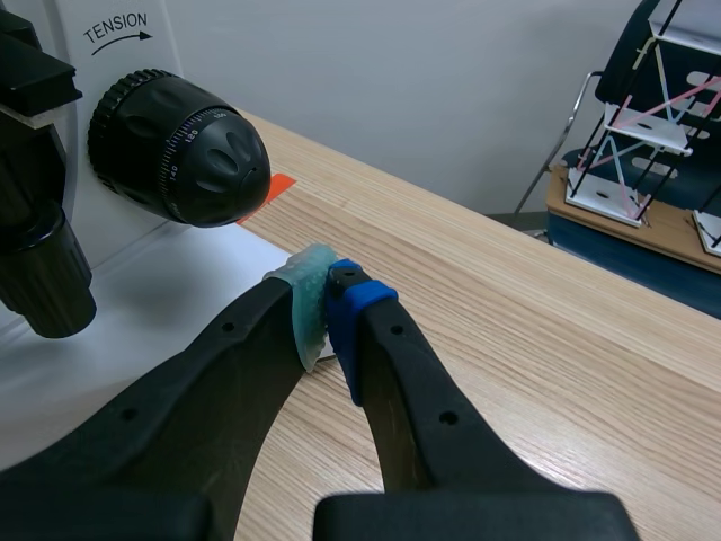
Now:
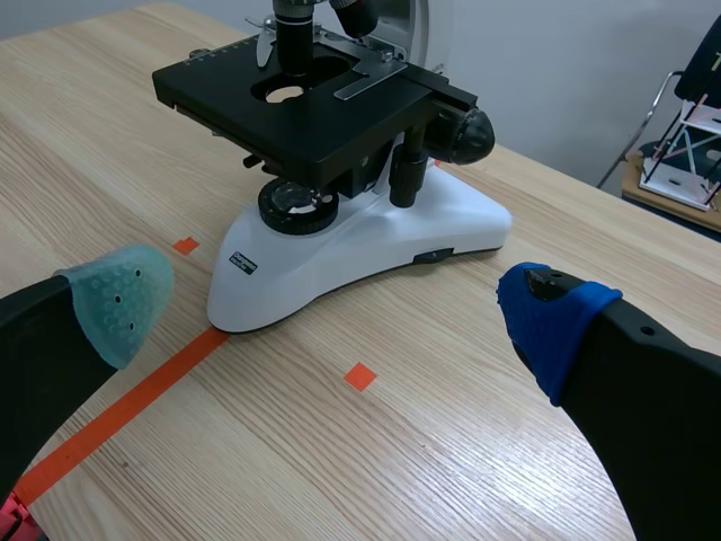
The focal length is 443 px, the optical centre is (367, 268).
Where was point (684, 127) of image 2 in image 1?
[608, 133]
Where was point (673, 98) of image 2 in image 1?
[594, 101]
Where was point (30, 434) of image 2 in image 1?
on the gripper
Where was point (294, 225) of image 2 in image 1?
out of view
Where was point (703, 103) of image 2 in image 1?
[627, 106]
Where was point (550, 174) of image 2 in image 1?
[441, 207]
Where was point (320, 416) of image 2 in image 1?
out of view
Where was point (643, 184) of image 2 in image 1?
[570, 198]
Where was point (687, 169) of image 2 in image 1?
[615, 180]
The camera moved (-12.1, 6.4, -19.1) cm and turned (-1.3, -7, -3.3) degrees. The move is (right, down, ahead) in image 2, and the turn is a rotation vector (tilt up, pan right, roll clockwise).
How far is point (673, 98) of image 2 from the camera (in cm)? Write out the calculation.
Match in image 1: (594, 101)
Lens distortion: small
Without the rotation = (594, 101) rotated by (1.3, 7, 3.3) degrees = (680, 92)
Parallax in x = 680 - 673 = 7 px, too small to triangulate
Depth ~ 124.1 cm
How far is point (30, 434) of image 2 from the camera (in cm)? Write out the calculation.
Match in image 1: it moves with the camera, so can't triangulate
Depth ~ 7.9 cm
